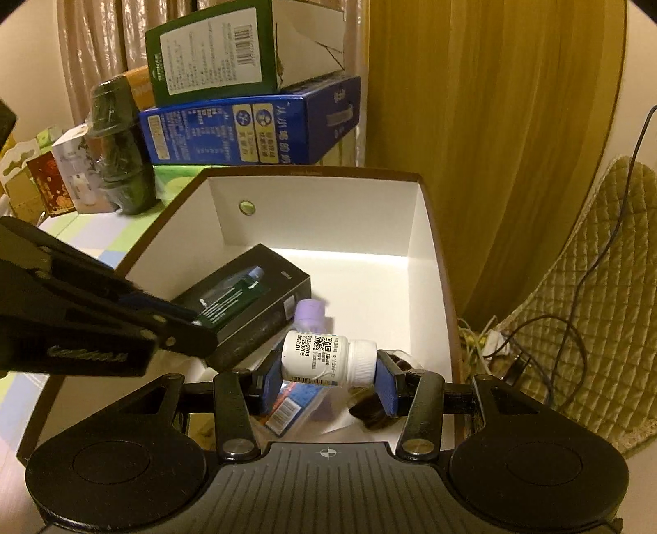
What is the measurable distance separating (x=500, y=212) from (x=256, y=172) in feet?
1.664

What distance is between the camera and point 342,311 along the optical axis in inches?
12.71

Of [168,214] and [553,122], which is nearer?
[168,214]

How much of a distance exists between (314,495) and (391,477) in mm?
15

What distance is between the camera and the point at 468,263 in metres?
0.671

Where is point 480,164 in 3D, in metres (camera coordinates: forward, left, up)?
(0.500, -0.291, 0.229)

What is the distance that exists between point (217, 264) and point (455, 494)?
37.8cm

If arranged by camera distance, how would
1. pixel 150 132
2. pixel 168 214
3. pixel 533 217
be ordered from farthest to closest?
pixel 533 217, pixel 150 132, pixel 168 214

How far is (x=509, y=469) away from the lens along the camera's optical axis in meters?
0.045

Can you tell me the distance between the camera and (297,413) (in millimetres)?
211

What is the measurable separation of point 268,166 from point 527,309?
0.626 m

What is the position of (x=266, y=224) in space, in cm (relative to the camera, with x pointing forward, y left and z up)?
(36.9, 7.5, 7.4)

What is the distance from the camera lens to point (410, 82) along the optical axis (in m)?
0.421

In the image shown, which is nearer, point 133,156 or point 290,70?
point 290,70

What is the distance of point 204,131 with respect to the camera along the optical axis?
344 millimetres

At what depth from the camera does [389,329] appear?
1.000 ft

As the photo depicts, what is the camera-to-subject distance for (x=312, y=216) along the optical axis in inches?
13.82

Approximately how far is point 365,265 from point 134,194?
0.421 m

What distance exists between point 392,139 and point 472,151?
0.153 metres

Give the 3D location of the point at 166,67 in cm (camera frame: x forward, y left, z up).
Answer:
(29.0, 21.4, 28.9)

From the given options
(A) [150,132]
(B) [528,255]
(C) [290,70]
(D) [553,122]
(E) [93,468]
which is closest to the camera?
(E) [93,468]

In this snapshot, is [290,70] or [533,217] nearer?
[290,70]

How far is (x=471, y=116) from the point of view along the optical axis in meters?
0.440
